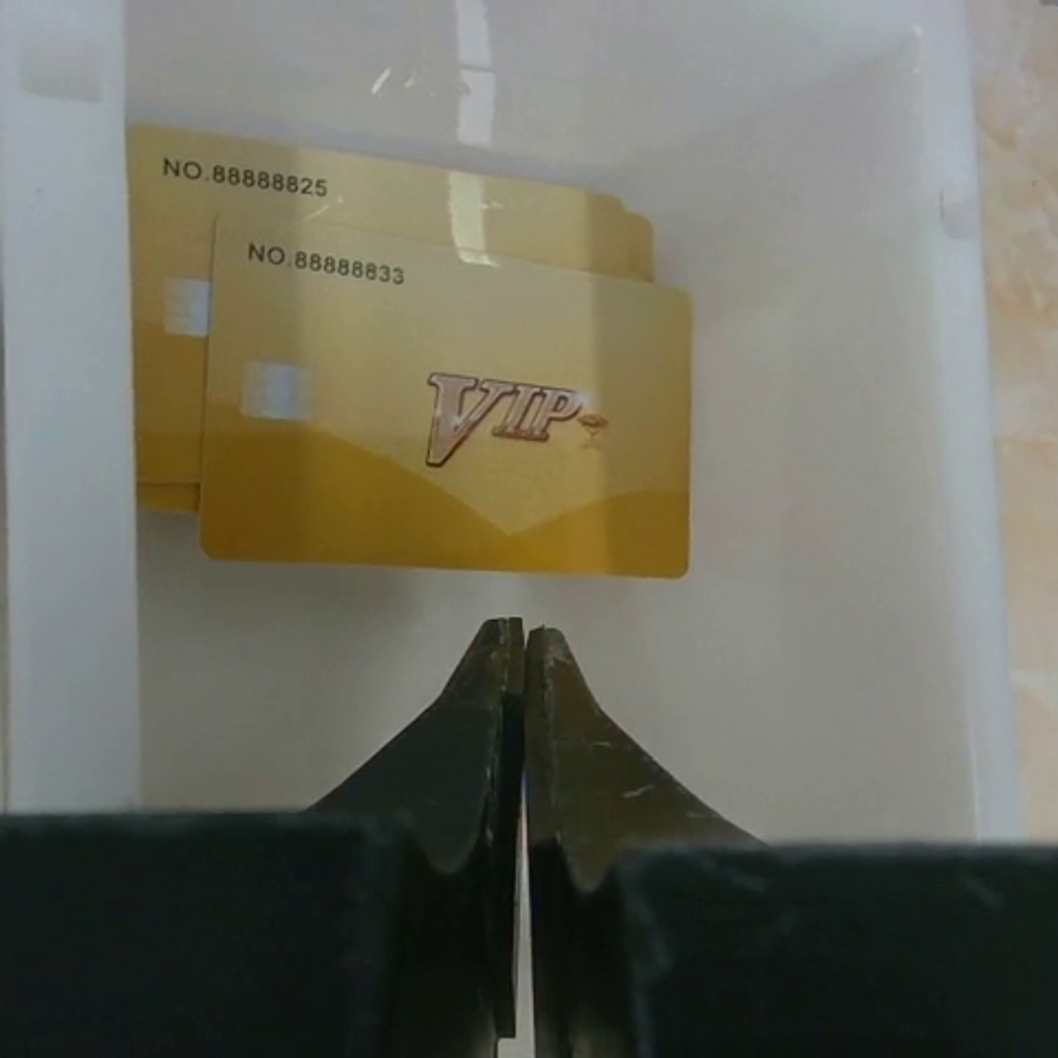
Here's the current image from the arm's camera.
(1) Is the width of the card located at column 448, row 395 above 2.7 centimetres? True or false?
Solution: True.
(2) How long does the card located at column 448, row 395 measure from end to end, in cm?
Solution: That's around 7.7 centimetres.
(3) What is the depth value of the card located at column 448, row 395, in cm?
Solution: 14.7 centimetres.
